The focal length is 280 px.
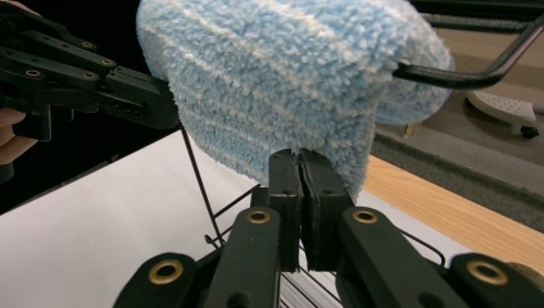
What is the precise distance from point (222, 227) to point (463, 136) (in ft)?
4.802

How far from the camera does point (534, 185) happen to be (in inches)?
43.67

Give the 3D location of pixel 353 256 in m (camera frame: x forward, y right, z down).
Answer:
(0.065, 0.019, 0.024)

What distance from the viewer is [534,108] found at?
138.8 cm

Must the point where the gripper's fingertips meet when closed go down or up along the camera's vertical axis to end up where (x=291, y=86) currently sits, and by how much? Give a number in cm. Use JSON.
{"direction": "up", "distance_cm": 3.6}

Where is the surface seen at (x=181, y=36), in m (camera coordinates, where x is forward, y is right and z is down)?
(0.136, -0.044, -0.058)

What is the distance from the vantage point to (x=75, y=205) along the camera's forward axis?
1.389 ft

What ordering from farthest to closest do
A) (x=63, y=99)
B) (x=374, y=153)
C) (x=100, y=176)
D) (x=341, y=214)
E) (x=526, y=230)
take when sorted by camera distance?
(x=374, y=153), (x=100, y=176), (x=526, y=230), (x=63, y=99), (x=341, y=214)

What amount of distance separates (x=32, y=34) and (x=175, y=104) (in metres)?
0.090

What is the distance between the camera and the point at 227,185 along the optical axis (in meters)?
0.429

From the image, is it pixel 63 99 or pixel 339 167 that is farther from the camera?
pixel 63 99

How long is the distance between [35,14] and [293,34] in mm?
165

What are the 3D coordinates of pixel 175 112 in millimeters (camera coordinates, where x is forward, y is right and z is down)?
(161, -55, -24)

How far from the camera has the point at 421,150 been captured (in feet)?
4.408

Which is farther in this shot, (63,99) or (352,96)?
(63,99)

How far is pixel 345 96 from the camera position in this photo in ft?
0.346

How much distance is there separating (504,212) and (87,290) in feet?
4.252

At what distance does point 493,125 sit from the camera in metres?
1.433

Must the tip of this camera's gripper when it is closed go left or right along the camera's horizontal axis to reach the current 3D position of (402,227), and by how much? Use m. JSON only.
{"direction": "right", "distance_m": 0.152}

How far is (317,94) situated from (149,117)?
10.4cm

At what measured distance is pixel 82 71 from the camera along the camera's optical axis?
14.5cm

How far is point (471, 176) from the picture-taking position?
118.1cm

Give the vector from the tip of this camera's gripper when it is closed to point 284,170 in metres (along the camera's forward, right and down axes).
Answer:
(-0.020, -0.005, -0.003)

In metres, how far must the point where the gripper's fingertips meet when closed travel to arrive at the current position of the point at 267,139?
0.021

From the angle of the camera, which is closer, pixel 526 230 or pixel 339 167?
pixel 339 167

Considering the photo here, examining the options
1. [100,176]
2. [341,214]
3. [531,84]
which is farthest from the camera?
[531,84]

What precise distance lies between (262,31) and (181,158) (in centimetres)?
41.3
